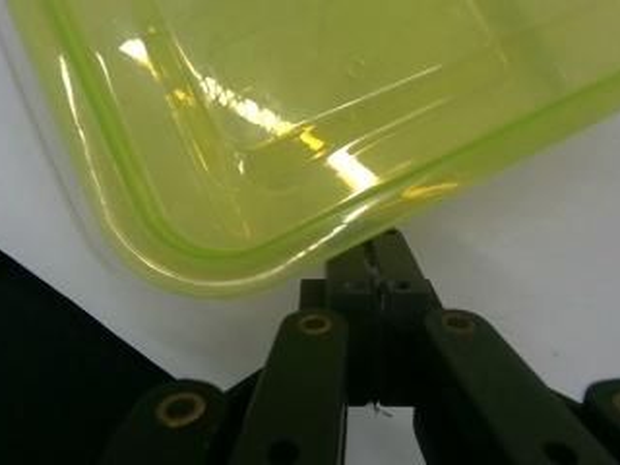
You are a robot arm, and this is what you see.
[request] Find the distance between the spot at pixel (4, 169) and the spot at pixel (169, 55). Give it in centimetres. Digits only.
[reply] 7
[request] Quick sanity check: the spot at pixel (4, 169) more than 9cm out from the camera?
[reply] yes
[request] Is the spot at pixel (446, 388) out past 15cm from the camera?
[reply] no
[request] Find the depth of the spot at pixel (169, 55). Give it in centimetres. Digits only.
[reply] 13
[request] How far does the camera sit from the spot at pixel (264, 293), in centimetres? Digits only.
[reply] 12
